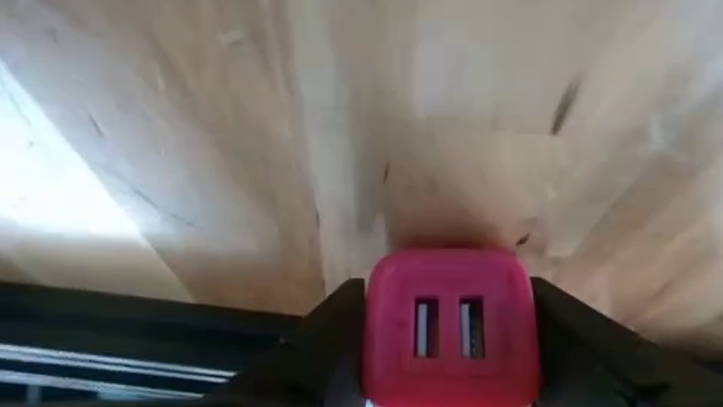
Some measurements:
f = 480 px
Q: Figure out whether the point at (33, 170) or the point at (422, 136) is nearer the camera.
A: the point at (422, 136)
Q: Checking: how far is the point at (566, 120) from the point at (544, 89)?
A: 0.8 centimetres
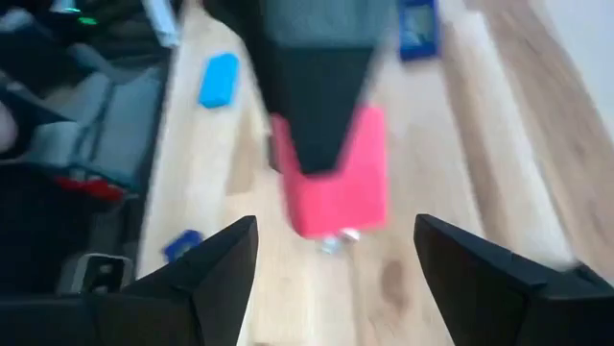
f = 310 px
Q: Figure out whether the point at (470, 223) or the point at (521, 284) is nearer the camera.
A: the point at (521, 284)
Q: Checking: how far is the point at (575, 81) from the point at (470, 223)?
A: 13.0 centimetres
